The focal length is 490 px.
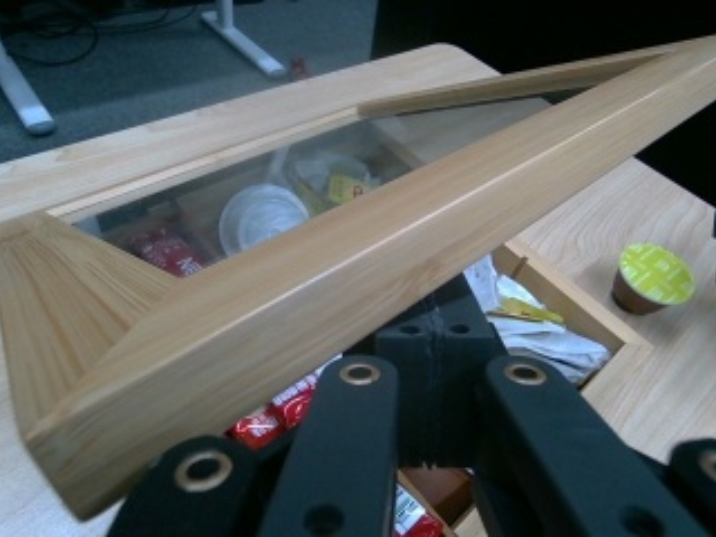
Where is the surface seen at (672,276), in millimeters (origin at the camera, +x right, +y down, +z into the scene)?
(223, 6, 339)

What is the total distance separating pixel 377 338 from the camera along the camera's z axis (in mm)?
81

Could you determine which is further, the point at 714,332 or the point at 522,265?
the point at 714,332

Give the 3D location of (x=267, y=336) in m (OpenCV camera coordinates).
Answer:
(-0.013, 0.010, 0.070)

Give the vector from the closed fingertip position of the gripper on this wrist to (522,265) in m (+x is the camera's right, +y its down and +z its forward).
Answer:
(0.082, -0.009, 0.161)

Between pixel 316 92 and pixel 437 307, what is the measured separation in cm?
43.8

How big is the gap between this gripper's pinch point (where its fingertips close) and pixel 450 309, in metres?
0.026

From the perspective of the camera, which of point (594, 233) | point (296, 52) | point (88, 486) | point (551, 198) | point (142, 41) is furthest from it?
point (296, 52)

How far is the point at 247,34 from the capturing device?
1921 mm

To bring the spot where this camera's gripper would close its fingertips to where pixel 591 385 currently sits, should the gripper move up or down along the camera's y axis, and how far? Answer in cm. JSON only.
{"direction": "down", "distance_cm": 4.7}

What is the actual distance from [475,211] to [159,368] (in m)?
0.059

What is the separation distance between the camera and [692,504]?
5.2 centimetres

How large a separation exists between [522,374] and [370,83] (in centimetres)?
48.6

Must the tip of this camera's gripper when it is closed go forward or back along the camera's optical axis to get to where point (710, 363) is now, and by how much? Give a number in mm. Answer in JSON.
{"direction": "forward", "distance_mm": 227}

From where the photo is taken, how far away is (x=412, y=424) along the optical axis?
0.267ft

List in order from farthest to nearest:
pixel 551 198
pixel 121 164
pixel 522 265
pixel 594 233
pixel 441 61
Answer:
1. pixel 441 61
2. pixel 594 233
3. pixel 121 164
4. pixel 522 265
5. pixel 551 198

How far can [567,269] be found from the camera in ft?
1.242

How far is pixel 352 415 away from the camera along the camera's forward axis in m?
0.064

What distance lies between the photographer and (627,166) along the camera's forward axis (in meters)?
0.490

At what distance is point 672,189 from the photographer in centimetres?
47.6

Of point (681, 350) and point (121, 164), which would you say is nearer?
point (681, 350)

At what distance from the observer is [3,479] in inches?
9.01

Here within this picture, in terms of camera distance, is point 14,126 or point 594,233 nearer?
point 594,233

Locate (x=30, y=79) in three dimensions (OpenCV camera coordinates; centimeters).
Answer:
(-100.2, -57.8, 148.8)

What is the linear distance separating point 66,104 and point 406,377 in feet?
5.530

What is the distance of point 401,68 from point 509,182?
498mm

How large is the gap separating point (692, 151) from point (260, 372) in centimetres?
92.1
